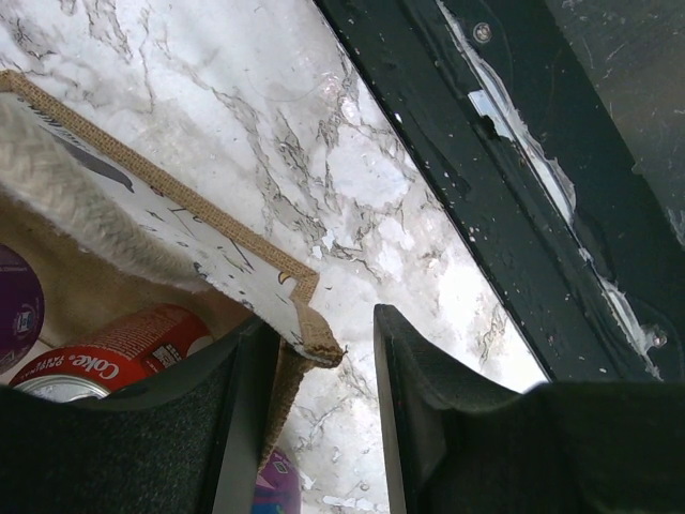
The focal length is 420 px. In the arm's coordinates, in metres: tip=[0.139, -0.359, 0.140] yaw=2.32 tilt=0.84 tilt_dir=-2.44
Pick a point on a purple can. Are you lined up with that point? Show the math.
Purple can: pixel (23, 302)
Where the gripper would land if lowered vertically: (323, 285)
Error right in the picture ~ -0.134 m
Error up in the picture ~ 0.000 m
Picture right, in the arm's axes = (cos(yaw), sin(yaw)) = (cos(2.32), sin(2.32)) = (-0.681, 0.732)
Picture up, in the arm's axes = (-sin(yaw), cos(yaw)) = (-0.732, -0.681)
Move = error right * picture right + error up * picture up = -0.134 * (-0.681, 0.732) + 0.000 * (-0.732, -0.681) = (0.091, -0.098) m
Target = tip + move = (0.139, -0.359) + (0.091, -0.098) = (0.230, -0.457) m
Length of the move = sqrt(0.091**2 + (-0.098)**2) = 0.134 m
Lined up (within 0.02 m)? 0.134 >= 0.02, so no
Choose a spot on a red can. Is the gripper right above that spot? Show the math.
Red can: pixel (141, 343)
Where the gripper would land if lowered vertically: (323, 285)
Error right in the picture ~ -0.083 m
Error up in the picture ~ -0.019 m
Picture right, in the arm's axes = (cos(yaw), sin(yaw)) = (cos(2.32), sin(2.32)) = (-0.681, 0.732)
Picture up, in the arm's axes = (-sin(yaw), cos(yaw)) = (-0.732, -0.681)
Move = error right * picture right + error up * picture up = -0.083 * (-0.681, 0.732) + (-0.019) * (-0.732, -0.681) = (0.070, -0.048) m
Target = tip + move = (0.139, -0.359) + (0.070, -0.048) = (0.209, -0.407) m
Length of the move = sqrt(0.070**2 + (-0.048)**2) = 0.085 m
Lined up (within 0.02 m)? 0.085 >= 0.02, so no
